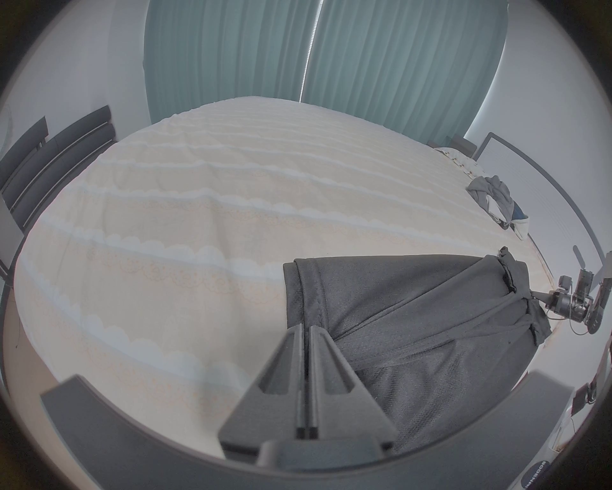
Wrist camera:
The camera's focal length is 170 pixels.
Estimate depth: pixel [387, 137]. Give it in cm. 66.1 centimeters
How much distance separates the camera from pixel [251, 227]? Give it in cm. 14.8 centimeters
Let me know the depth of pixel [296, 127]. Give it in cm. 39.6 centimeters
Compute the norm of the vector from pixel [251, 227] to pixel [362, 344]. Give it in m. 0.131 meters
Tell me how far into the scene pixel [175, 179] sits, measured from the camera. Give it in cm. 17.3 centimeters
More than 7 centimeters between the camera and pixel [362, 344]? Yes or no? Yes
